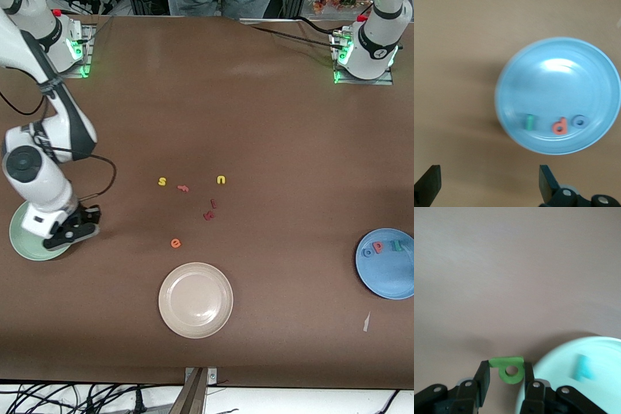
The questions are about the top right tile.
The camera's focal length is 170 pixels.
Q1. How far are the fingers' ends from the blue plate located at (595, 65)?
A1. About 22.8 centimetres straight-line.

